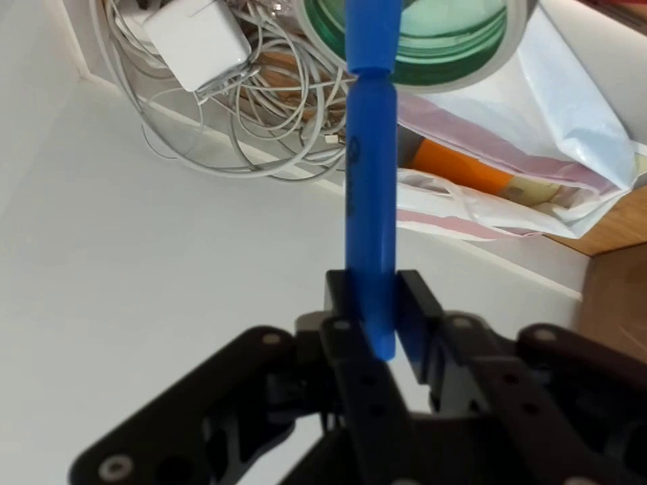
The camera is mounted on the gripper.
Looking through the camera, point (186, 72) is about 44 cm away.
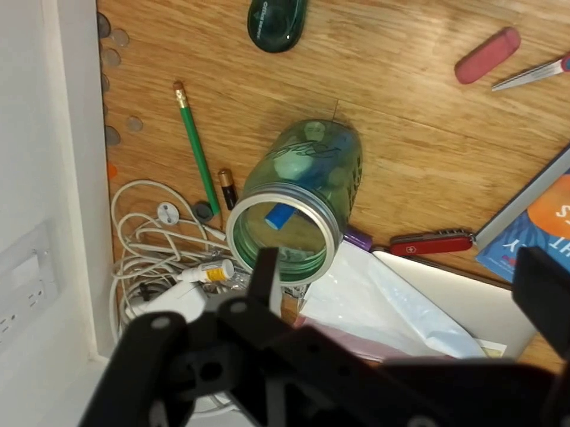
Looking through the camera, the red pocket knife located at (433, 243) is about 46 cm away.
